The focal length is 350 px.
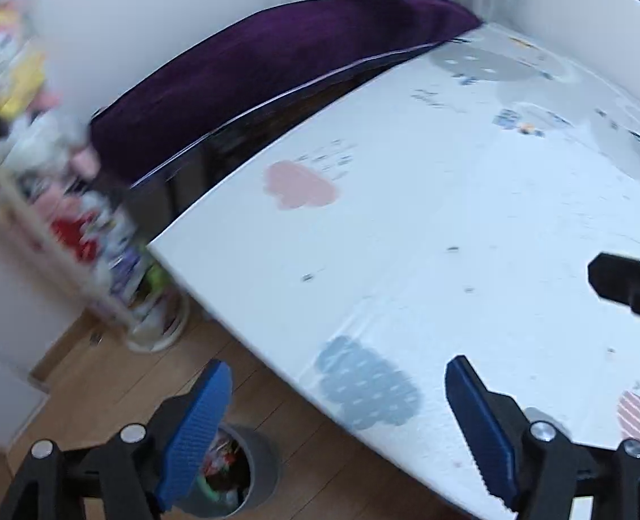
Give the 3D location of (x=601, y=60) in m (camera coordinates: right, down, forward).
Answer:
(1.250, -0.930, 0.987)

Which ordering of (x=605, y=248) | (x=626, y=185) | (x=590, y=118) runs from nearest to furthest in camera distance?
(x=605, y=248) → (x=626, y=185) → (x=590, y=118)

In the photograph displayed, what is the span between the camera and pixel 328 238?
0.57 metres

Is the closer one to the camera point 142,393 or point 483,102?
point 483,102

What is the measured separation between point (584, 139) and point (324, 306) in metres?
0.86

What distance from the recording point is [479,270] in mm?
527

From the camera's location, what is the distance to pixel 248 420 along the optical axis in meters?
0.87

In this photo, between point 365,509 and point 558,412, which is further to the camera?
point 365,509

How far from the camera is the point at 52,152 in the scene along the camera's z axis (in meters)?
0.46

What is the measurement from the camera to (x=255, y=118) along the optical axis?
738 millimetres

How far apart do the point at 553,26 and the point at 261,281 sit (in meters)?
1.69

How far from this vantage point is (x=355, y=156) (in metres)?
0.68

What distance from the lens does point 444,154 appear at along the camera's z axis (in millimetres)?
672

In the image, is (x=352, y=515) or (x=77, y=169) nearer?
(x=77, y=169)

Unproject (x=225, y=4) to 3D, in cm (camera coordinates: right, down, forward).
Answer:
(-26.3, -68.9, 73.1)

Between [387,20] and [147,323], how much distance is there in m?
1.13

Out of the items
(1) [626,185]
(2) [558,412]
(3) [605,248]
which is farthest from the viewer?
(1) [626,185]

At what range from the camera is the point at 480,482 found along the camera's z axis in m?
0.36

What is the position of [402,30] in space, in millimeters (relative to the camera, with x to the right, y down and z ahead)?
(248, -722, 897)

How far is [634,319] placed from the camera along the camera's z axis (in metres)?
0.45

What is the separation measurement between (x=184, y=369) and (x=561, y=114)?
53.54 inches

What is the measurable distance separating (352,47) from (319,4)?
0.20 m

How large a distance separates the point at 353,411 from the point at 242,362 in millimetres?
611
